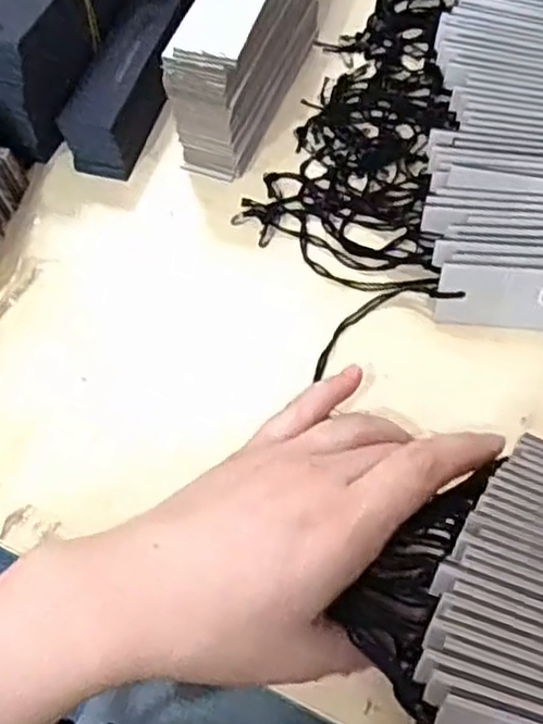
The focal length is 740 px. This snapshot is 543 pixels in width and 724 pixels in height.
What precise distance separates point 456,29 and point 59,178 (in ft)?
0.777

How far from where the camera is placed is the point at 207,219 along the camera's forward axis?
0.395 m

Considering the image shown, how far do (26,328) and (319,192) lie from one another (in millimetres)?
167

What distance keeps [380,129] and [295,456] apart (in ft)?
0.730

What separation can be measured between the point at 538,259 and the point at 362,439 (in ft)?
0.428

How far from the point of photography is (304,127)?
415 millimetres

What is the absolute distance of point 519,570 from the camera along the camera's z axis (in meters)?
0.222

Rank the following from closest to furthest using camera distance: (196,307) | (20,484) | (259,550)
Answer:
(259,550)
(20,484)
(196,307)

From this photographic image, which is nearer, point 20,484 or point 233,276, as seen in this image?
point 20,484

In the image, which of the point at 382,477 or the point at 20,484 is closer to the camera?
the point at 382,477

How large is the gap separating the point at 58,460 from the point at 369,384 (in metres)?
0.146

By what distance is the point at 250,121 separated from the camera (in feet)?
1.293

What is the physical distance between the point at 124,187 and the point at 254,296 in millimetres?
101

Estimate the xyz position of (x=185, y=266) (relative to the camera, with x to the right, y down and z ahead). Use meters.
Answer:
(-0.045, -0.050, 0.383)

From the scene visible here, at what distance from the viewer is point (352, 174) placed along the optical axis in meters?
0.396

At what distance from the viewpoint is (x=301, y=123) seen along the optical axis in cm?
41.7

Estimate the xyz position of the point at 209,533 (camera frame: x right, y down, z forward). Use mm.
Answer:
(-21, 57, 245)

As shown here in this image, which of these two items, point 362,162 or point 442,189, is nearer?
point 442,189

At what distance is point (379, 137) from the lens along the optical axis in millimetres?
408

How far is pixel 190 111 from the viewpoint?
0.363 m

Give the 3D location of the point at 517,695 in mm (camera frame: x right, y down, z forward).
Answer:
(64, 87, 197)

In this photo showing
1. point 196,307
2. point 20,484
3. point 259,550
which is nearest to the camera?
point 259,550

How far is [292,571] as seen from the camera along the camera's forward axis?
0.238m
